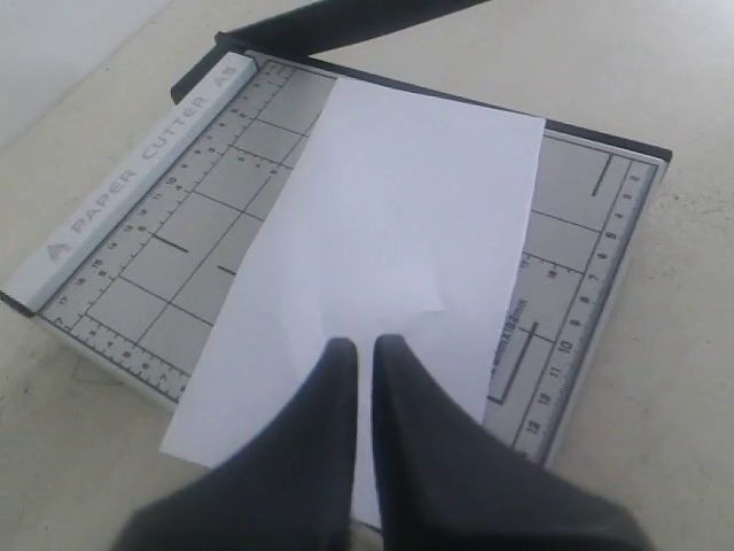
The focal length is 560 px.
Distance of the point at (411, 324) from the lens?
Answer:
7.7 inches.
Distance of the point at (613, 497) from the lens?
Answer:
7.7 inches.
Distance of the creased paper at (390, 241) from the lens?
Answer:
8.5 inches.
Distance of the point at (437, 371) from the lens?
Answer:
7.3 inches.
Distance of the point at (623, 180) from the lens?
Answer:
8.9 inches.
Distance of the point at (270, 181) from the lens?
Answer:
10.1 inches.
